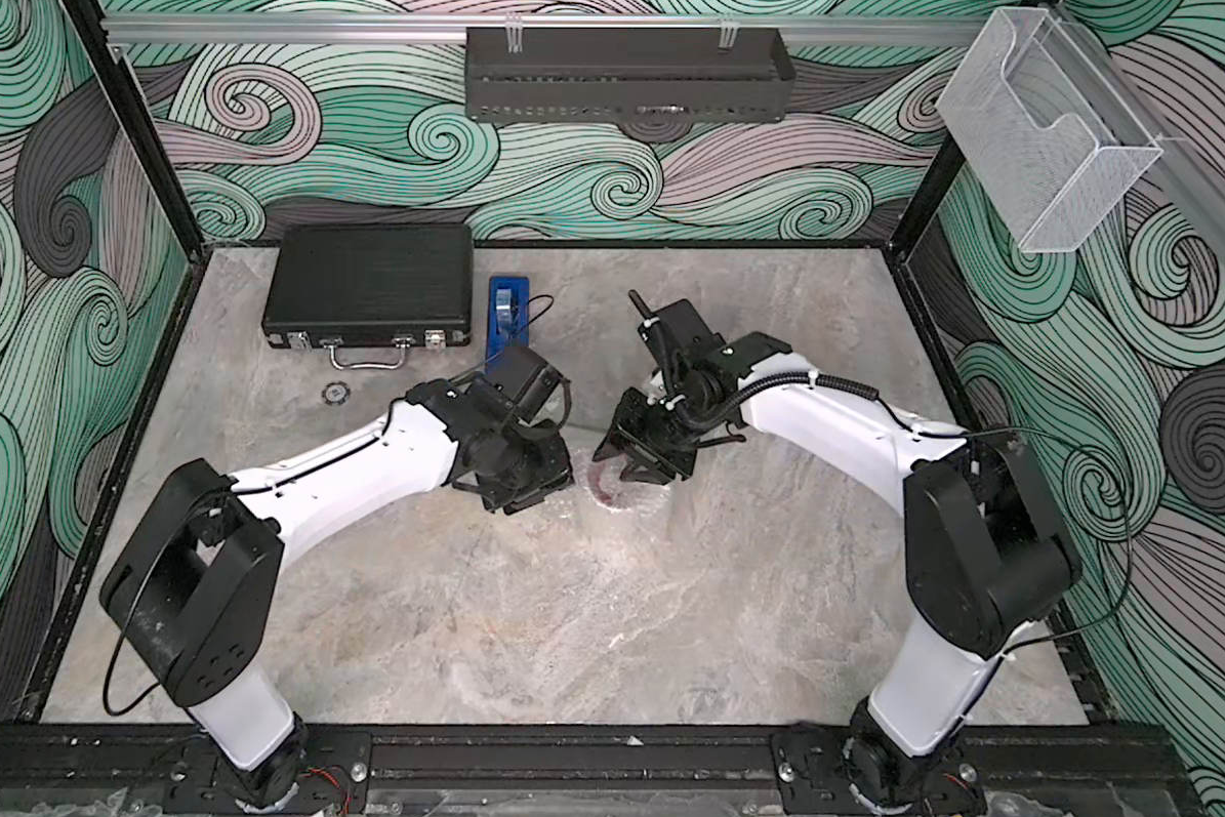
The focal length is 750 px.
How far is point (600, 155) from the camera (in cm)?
113.7
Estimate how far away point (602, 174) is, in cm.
118.8
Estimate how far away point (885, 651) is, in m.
0.834
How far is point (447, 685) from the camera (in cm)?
80.9
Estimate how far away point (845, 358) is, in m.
1.090
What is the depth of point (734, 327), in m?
1.132
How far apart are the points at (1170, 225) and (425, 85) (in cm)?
89.0
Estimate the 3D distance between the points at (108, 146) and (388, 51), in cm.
41.1
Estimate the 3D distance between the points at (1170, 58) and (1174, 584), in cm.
54.4
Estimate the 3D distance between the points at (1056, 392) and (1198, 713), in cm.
35.7
